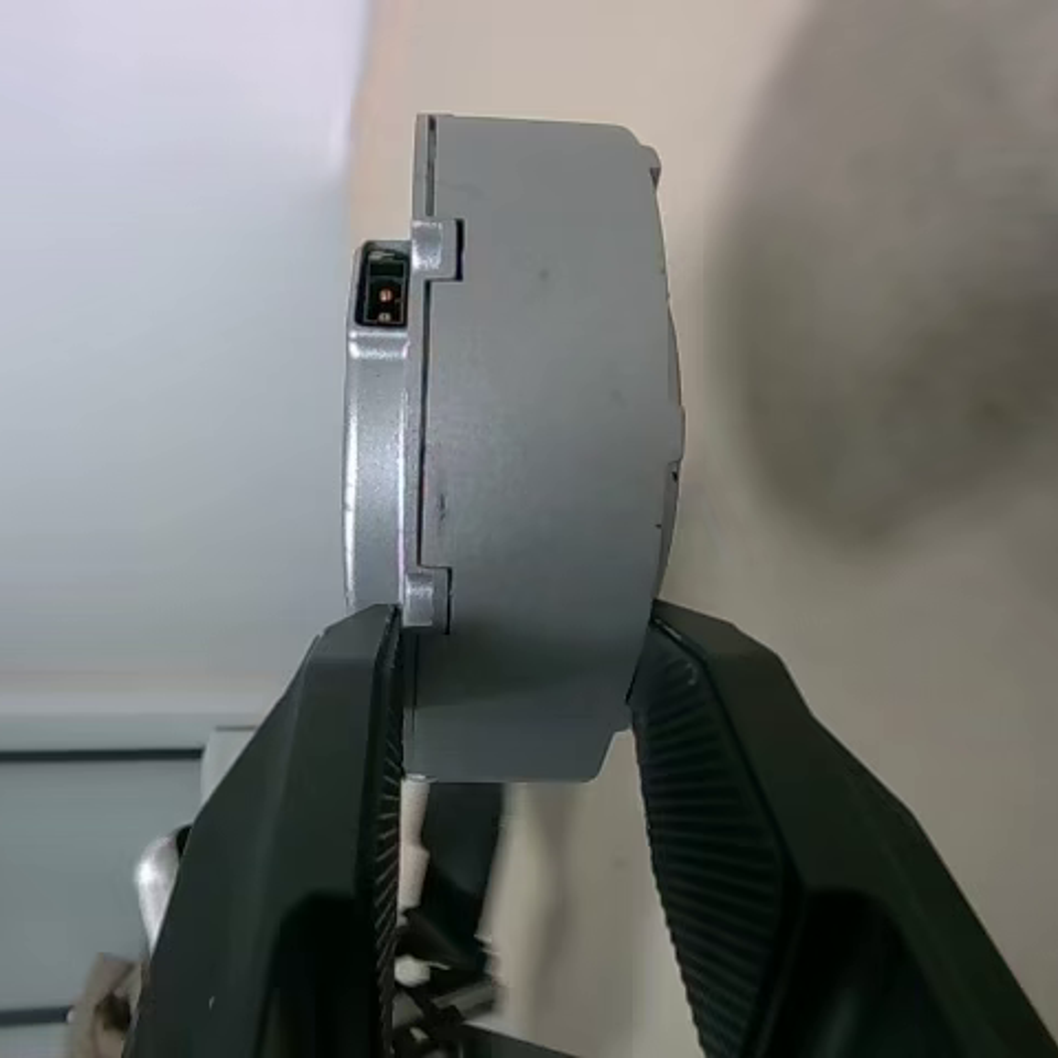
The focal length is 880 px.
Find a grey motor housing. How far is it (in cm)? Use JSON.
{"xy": [516, 424], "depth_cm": 8.6}
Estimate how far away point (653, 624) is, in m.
0.090
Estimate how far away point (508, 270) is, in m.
0.092
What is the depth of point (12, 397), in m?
0.917
